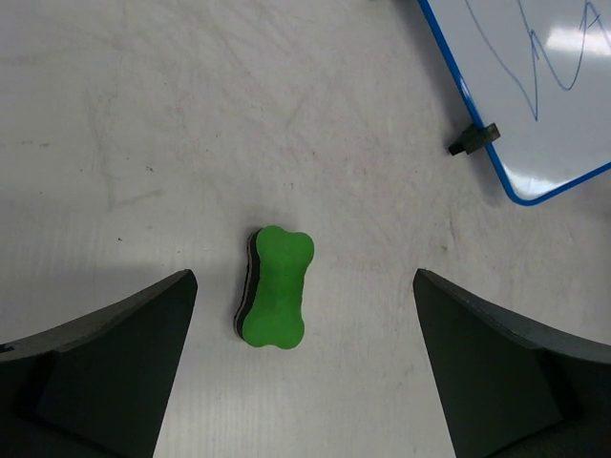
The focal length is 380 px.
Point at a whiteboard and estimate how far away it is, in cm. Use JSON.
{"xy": [529, 61], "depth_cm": 30.2}
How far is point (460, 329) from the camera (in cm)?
10.5
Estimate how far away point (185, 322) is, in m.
0.140
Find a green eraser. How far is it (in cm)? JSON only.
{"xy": [268, 319], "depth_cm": 21.9}
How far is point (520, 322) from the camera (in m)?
0.093
